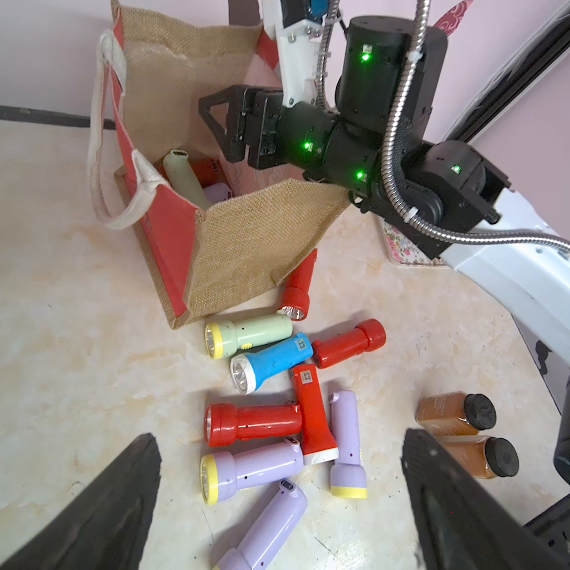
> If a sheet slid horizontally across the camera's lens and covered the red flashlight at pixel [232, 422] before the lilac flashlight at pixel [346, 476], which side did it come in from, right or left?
Left.
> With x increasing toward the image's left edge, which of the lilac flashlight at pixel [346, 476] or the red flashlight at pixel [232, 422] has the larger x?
The red flashlight.
